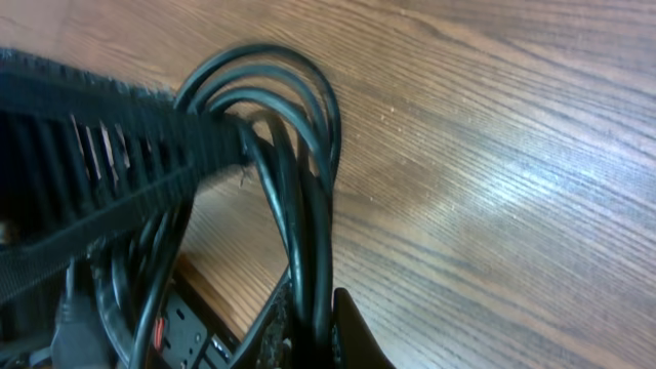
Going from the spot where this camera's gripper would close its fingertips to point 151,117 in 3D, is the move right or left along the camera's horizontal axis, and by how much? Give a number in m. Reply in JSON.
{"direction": "left", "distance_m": 0.049}

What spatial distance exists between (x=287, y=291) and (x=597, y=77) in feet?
0.841

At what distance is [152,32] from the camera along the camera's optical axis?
19.28 inches

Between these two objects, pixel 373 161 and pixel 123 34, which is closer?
pixel 373 161

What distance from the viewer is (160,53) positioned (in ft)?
1.557

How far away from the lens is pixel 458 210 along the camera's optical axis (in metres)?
0.258

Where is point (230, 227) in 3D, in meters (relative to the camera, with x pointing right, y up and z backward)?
(-0.107, -0.050, -0.376)

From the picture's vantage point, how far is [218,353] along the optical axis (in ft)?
1.129

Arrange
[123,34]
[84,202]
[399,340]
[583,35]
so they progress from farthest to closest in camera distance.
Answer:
[123,34] → [399,340] → [583,35] → [84,202]

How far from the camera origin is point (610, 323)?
0.683 ft

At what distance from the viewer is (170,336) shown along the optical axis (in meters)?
0.371

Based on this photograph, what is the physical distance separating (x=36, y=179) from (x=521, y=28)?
0.298 meters

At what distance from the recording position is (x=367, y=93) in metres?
0.306

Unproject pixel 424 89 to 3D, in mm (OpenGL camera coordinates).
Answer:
(84, 78, -280)

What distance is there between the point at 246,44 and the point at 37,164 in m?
0.344

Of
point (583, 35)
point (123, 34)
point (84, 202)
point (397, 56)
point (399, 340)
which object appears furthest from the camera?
point (123, 34)

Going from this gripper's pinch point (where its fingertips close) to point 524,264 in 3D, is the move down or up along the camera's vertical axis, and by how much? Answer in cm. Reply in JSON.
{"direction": "down", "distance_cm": 2.3}

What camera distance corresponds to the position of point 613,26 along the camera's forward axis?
0.723 ft

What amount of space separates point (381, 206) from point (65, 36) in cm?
71.9

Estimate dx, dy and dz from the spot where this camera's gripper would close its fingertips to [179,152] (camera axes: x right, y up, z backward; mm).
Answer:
(-43, 44, -3)

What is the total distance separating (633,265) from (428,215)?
12.8cm

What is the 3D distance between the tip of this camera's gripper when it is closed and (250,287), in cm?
28.2

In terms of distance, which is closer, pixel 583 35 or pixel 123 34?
pixel 583 35

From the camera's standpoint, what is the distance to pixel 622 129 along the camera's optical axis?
21.3 cm

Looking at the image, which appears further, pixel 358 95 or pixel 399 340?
pixel 358 95

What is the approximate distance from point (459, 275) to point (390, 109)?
149 mm

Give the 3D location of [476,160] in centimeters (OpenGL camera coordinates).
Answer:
(11.6, 1.7, -25.5)
